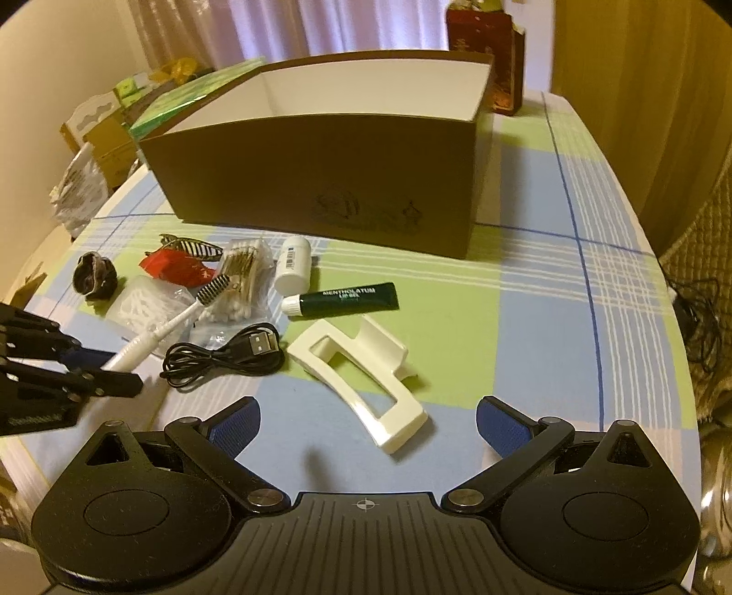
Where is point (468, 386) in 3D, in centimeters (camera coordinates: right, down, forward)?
(6.2, 4.2, 19.7)

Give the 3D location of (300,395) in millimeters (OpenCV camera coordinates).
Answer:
(-40, 50, 208)

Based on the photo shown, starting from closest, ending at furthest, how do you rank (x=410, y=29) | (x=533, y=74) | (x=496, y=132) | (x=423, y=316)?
(x=423, y=316) → (x=496, y=132) → (x=533, y=74) → (x=410, y=29)

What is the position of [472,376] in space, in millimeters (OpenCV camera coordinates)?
(66, 37, 200)

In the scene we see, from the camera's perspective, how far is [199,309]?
0.772ft

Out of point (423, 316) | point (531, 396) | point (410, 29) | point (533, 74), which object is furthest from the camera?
point (410, 29)

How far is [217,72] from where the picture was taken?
0.541 meters

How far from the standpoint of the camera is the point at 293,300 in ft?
0.777

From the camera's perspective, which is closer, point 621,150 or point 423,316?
point 423,316

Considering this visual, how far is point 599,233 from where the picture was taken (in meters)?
0.256

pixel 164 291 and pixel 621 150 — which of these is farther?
pixel 621 150

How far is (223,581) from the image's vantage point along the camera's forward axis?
3.5 centimetres

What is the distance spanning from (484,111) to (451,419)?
0.716ft

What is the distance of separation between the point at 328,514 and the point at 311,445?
144mm

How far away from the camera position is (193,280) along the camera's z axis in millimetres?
272

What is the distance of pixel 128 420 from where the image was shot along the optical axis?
0.684 feet

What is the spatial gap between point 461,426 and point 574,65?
0.670m

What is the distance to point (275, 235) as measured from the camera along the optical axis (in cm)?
31.0

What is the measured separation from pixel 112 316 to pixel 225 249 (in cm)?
12.4

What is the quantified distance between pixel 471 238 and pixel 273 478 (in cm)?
23.1

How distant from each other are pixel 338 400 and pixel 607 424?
6.77 inches

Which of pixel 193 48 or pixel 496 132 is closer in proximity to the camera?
pixel 496 132

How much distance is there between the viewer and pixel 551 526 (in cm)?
4.4
